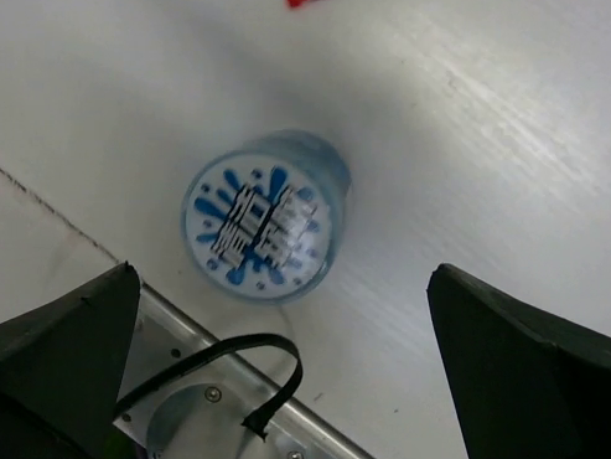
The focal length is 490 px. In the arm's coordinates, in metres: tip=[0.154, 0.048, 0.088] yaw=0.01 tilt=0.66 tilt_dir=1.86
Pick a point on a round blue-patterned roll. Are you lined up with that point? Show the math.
Round blue-patterned roll: pixel (264, 209)
Spot straight below the gripper: (303, 242)
Gap right in the picture ≈ -0.015 m
Gap up in the picture ≈ 0.012 m
Picture right, in the arm's axes = (cos(yaw), sin(yaw)) = (cos(0.01), sin(0.01)) = (1.000, 0.010)
Picture up, in the arm's axes = (-sin(yaw), cos(yaw)) = (-0.010, 1.000)
Move = gap right · picture right + gap up · picture up = -0.015 · (1.000, 0.010) + 0.012 · (-0.010, 1.000) = (-0.015, 0.012) m
Goal = tip + move = (0.154, 0.048) + (-0.015, 0.012) = (0.139, 0.060) m
Distance to move = √((-0.015)² + 0.012²) = 0.019 m
Lined up (within 0.02 m)? 0.019 < 0.02, so yes
